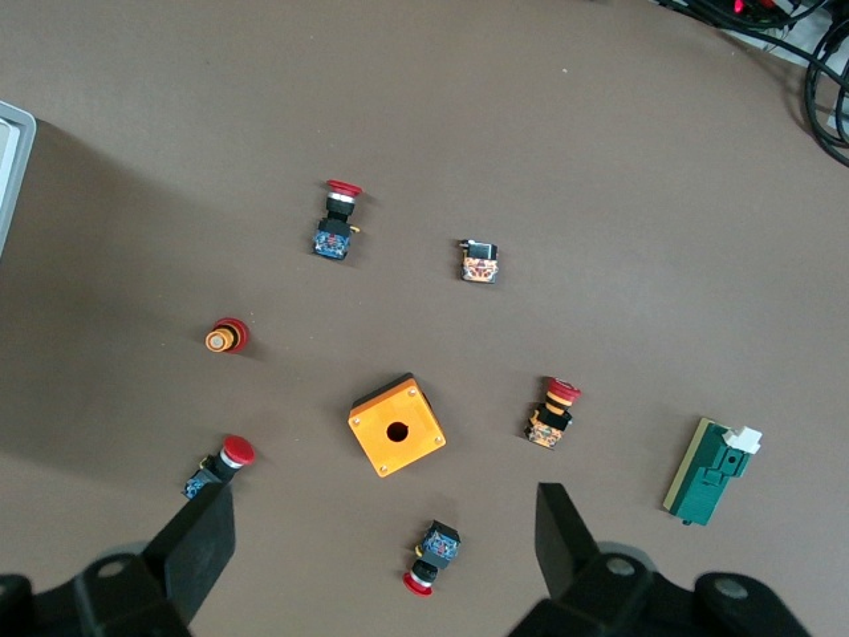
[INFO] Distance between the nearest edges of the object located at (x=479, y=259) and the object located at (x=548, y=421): 12.9 centimeters
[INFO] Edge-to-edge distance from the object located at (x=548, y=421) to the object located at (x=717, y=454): 16.0 centimeters
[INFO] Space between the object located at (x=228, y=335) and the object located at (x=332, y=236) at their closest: 11.3 centimeters
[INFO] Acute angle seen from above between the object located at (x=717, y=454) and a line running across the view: 65°
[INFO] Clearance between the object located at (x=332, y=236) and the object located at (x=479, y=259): 11.1 centimeters
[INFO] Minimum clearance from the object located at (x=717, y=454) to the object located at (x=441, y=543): 25.3 centimeters
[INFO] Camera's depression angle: 82°
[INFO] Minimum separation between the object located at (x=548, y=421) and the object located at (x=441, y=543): 13.9 centimeters
